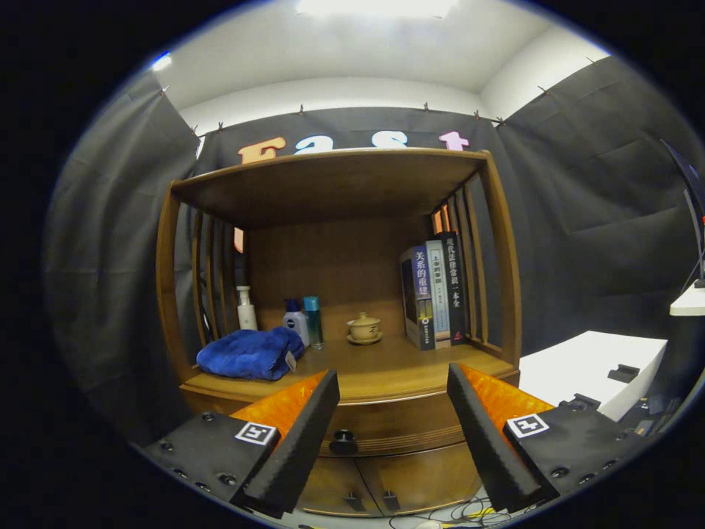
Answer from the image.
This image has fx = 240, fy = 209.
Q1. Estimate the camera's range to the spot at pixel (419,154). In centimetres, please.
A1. ~32.4 centimetres.

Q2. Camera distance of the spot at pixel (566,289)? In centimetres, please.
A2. ~87.1 centimetres.

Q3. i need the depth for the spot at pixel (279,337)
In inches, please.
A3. ~16.9 inches.

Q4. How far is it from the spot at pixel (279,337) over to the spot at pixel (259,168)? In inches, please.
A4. ~13.5 inches.

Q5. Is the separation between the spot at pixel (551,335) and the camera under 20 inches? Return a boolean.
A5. False

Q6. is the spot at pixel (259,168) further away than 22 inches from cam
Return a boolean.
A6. False

